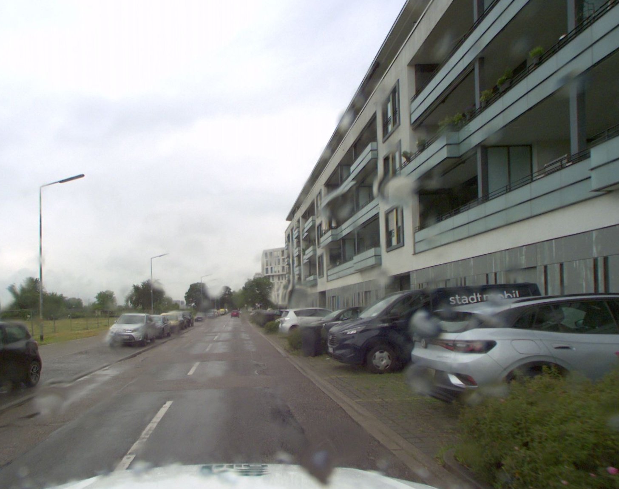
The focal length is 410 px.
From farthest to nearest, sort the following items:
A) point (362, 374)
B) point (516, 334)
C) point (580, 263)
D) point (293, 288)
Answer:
point (293, 288)
point (580, 263)
point (362, 374)
point (516, 334)

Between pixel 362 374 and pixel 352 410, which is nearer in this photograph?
pixel 352 410

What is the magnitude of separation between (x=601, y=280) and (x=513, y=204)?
459cm

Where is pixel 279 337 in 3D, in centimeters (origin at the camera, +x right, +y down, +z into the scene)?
(-187, 524, 2319)

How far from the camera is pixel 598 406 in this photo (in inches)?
129

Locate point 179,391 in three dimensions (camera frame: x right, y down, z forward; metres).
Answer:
(-2.60, 2.84, 7.53)

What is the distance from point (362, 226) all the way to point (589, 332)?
2892 cm

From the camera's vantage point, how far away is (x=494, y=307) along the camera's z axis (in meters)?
5.53

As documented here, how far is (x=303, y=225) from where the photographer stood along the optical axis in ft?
204

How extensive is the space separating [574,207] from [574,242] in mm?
1008

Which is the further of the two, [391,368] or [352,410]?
[391,368]

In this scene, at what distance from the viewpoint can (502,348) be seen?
5.27 meters

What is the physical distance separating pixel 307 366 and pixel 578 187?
9.44m

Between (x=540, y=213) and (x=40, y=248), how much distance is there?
21.9m

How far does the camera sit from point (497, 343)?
5.32 m

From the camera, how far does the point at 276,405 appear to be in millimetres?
6252

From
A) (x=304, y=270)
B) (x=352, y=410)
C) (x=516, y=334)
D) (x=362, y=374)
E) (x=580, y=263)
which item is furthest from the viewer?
(x=304, y=270)

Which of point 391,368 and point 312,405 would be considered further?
point 391,368

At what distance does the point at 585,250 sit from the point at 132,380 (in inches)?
514

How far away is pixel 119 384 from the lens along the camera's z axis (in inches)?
340

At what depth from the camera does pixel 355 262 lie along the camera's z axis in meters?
33.4

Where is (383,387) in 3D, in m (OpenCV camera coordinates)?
(1.35, 2.74, 8.10)

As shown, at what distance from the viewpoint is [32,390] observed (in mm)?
7687
